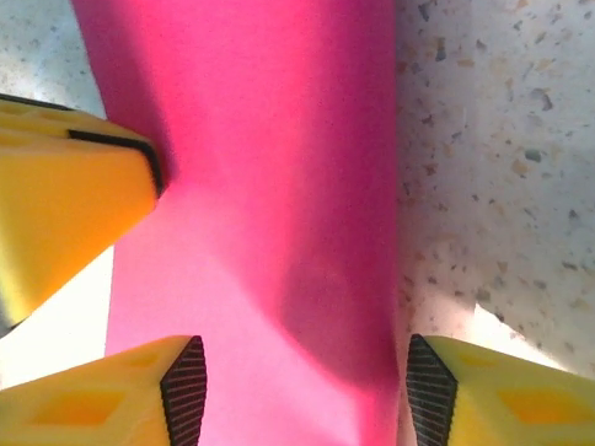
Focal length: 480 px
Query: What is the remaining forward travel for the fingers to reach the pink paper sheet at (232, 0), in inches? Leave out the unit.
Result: 1.6
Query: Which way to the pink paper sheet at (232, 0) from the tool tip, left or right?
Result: left
